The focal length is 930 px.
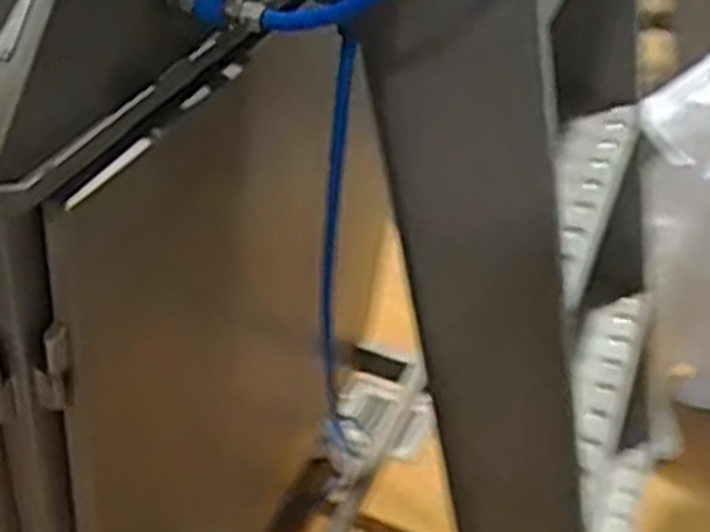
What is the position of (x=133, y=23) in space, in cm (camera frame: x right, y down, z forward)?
(-15.2, -16.3, 64.6)

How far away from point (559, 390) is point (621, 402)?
0.213 metres

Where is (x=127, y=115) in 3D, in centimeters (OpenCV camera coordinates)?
(-15.6, -10.1, 64.2)

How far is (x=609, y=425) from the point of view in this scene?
118.3 centimetres

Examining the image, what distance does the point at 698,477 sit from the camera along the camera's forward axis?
2.055 metres

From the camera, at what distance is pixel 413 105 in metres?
0.890

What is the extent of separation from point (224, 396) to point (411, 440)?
30.52 inches

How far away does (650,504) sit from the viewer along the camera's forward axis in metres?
1.969

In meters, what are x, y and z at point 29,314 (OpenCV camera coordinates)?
(-0.229, 0.034, 0.634)

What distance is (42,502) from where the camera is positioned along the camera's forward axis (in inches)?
28.99

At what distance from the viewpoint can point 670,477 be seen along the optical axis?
2.042 m

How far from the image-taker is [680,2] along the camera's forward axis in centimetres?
262.9

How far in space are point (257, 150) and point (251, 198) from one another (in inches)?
1.75

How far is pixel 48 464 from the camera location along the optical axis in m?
0.719

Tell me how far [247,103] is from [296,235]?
0.506 feet

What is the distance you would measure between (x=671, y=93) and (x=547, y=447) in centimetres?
106.2

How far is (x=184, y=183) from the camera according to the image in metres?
0.754

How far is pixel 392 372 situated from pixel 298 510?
1.080ft
